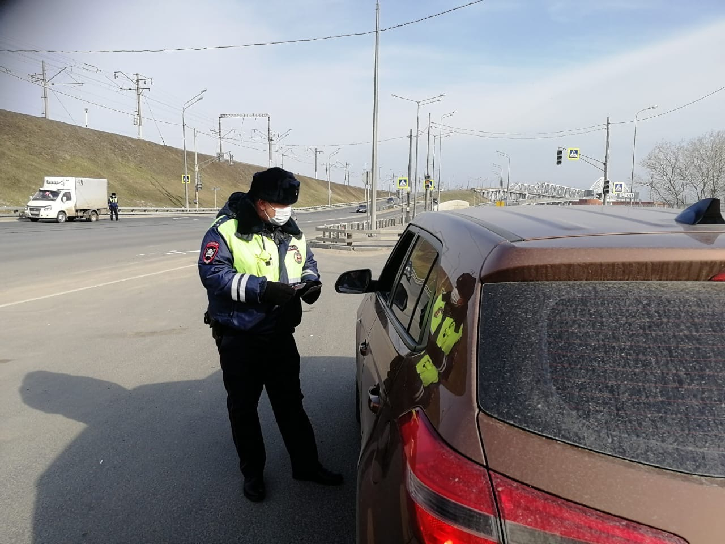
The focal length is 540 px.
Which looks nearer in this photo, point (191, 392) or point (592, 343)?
point (592, 343)

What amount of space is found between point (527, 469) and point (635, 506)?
22 centimetres

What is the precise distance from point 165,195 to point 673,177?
210 feet

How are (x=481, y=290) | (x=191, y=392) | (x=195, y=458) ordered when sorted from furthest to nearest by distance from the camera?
(x=191, y=392), (x=195, y=458), (x=481, y=290)

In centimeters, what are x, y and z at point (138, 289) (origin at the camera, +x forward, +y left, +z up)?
(1043, 429, -33)

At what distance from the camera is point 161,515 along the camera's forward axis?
2.99 metres

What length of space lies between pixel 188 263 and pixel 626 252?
46.5ft

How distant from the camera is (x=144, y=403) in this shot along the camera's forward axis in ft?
15.2

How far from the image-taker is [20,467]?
350 cm

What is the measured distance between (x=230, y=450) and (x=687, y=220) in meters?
3.15

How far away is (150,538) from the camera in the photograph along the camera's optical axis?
2.79 meters

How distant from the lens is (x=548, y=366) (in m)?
1.38

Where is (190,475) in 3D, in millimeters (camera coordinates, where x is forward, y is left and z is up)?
(3428, 1082, -1278)

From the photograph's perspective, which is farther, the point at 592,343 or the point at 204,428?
the point at 204,428

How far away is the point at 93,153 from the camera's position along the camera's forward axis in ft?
258

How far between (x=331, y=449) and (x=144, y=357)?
3.18 metres

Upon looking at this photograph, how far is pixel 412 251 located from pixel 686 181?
206 ft

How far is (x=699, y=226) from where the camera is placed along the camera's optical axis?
172 centimetres

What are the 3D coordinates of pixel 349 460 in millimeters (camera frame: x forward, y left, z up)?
(3598, 88, -1248)

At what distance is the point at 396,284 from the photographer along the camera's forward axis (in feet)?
9.75

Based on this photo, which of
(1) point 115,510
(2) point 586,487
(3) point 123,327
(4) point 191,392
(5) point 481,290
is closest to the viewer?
(2) point 586,487

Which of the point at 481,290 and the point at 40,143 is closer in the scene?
the point at 481,290

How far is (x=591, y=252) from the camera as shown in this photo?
146 centimetres
